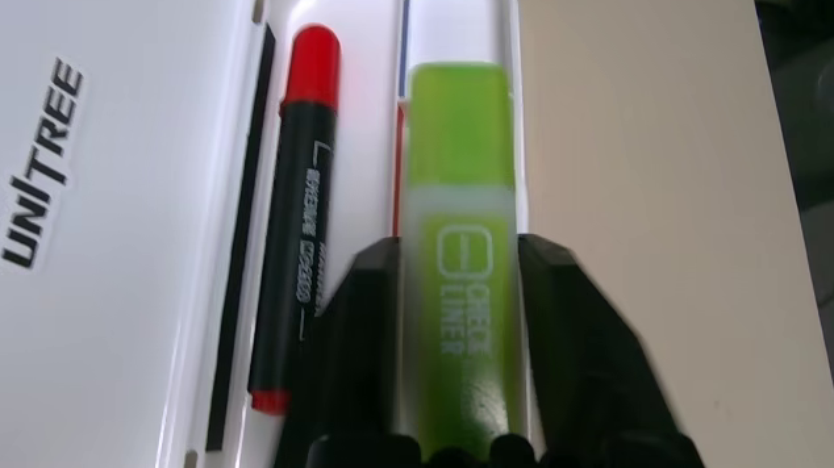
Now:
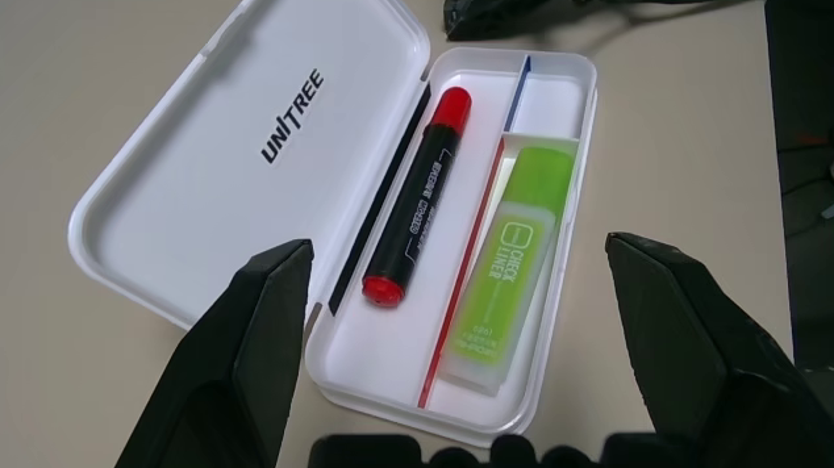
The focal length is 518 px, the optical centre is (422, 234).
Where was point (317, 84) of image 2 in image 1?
[74, 89]
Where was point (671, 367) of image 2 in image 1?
on the gripper
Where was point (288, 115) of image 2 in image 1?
[34, 166]
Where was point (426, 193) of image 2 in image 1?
[308, 228]
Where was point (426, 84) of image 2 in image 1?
[264, 28]
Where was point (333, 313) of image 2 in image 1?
[217, 452]
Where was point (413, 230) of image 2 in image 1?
[303, 297]
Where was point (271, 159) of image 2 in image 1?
[28, 261]
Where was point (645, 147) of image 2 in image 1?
[597, 77]
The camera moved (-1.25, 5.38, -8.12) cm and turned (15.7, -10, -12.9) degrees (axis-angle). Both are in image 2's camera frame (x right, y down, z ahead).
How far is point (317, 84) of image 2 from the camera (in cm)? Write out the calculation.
Match in image 1: (74, 89)
Lens distortion: small
Without the rotation = (74, 89) rotated by (-15.7, 10, 12.9) degrees = (225, 186)
Shift in y = 186 − 84 = 102 px
Pixels from centre = 186 − 234 = -48 px
Depth = (focal length × move down − pixels from centre × move ahead) / shift = (518 × 5.38 − (-48) × (-8.12)) / 102 = (2786.84 − 389.76) / 102 = 2397.08 / 102 = 23.5 cm
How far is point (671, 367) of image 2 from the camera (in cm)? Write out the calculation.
Match in image 1: it moves with the camera, so can't triangulate
Estimated depth ≈ 9.0 cm
